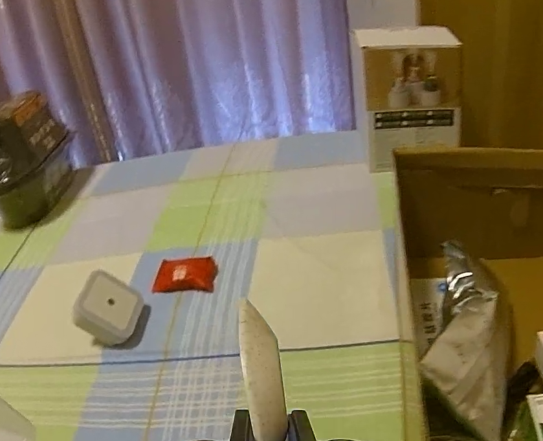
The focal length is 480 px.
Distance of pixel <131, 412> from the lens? Pixel <131, 412> sits 391 mm from the camera.
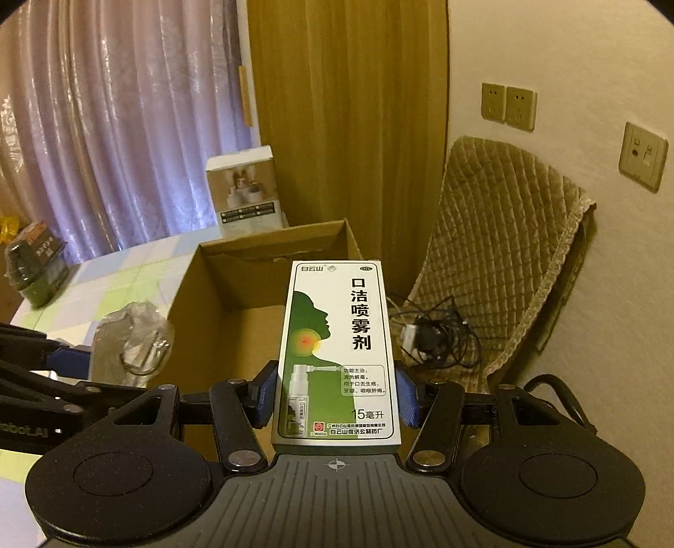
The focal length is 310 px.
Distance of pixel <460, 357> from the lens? Pixel <460, 357> sits 754 mm from the camera.
